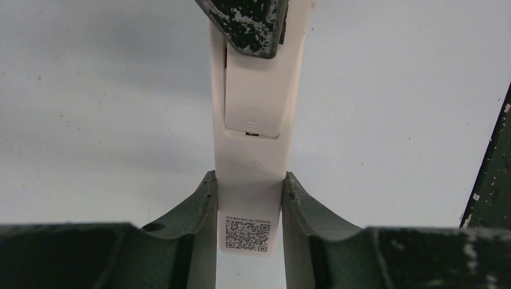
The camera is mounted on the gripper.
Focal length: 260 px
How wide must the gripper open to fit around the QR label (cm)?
2.4
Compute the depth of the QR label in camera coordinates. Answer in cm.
14.7
